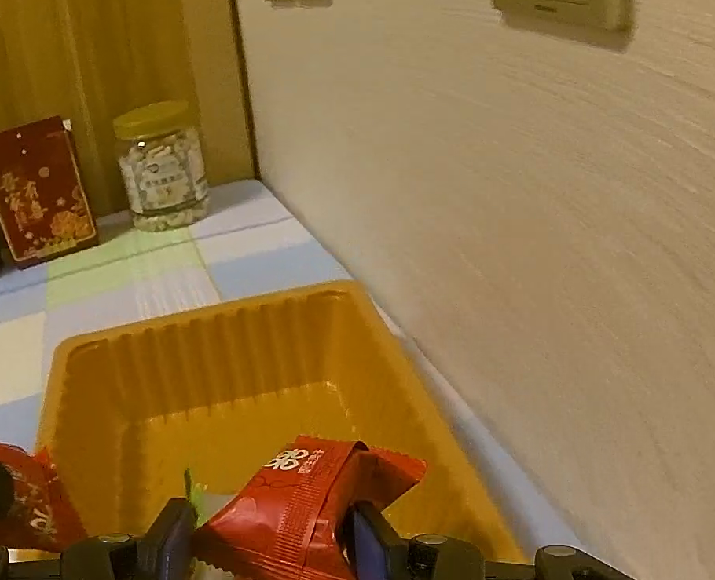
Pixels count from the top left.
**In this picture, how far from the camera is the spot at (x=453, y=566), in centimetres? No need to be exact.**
about 8 cm

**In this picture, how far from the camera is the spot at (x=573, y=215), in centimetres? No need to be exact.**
about 26 cm

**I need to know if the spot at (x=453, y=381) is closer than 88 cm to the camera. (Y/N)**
Y

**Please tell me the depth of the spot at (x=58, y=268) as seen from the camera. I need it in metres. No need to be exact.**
about 0.61 m

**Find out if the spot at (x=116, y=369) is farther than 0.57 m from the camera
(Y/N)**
N

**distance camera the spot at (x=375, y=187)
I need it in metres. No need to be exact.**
about 0.46 m

